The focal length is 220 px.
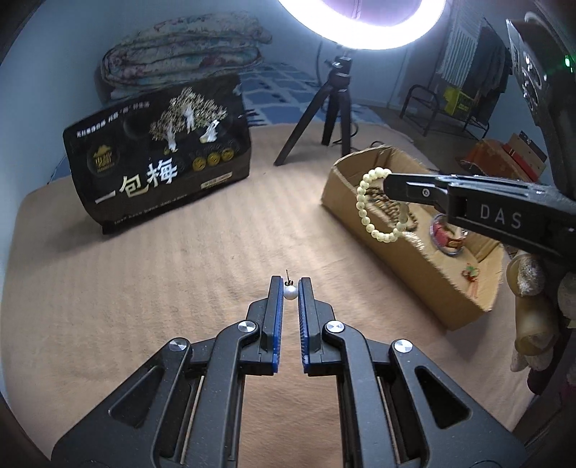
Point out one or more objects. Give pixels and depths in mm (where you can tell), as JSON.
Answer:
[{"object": "blanket", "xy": [126, 288], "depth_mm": 191}, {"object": "black snack bag", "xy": [158, 169], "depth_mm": 226}, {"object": "small pearl earring", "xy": [290, 292], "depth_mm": 119}, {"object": "bracelet", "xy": [364, 212]}, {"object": "black tripod", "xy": [332, 115], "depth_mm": 345}, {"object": "folded quilt", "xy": [180, 53], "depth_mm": 615}]

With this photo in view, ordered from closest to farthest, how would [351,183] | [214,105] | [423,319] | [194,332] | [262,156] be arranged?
[194,332]
[423,319]
[214,105]
[351,183]
[262,156]

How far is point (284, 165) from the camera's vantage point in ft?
1.18

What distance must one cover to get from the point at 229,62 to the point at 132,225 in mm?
874

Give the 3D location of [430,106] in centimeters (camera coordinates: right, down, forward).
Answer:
(118.5, -100.4, 136.6)

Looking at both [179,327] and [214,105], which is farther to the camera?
[214,105]

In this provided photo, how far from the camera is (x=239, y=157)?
11.25 inches

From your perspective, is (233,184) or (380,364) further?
(233,184)

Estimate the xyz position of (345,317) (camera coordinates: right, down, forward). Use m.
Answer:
(0.058, 0.093, 0.208)

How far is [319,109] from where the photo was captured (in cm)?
58.0

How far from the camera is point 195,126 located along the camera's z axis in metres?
0.23

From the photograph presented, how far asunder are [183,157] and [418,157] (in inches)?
20.58

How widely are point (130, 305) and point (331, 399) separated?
0.22 metres

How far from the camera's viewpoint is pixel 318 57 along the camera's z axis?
4.174ft

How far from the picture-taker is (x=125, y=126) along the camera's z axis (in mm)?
180

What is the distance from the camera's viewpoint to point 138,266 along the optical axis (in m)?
0.21

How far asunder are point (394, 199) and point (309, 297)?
92 millimetres

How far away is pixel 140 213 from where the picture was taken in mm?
242
